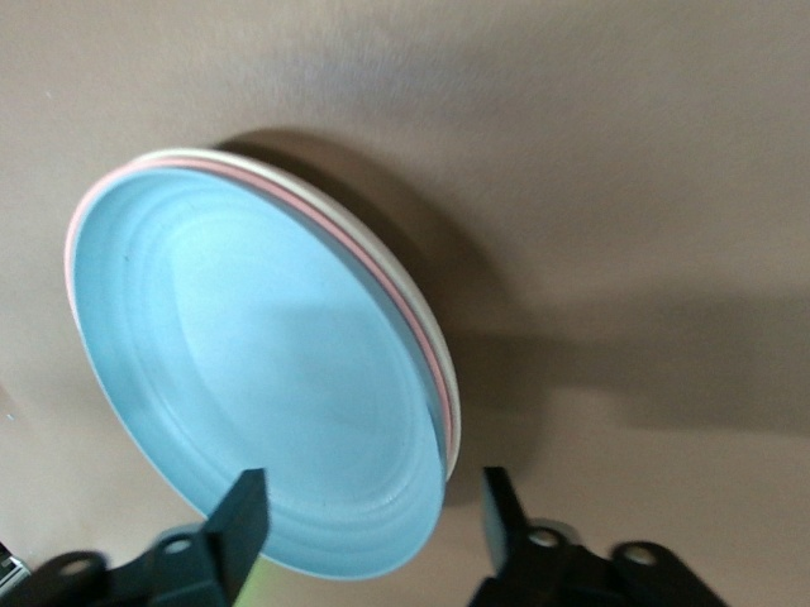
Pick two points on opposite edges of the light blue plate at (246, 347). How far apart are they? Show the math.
Actual span ≈ 19.4 cm
Opposite edges: (94, 202), (428, 536)
Span in the image = √((428 - 94)² + (536 - 202)²) = 472 px
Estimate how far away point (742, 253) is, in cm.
14.1
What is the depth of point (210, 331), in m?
0.244
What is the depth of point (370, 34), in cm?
15.6
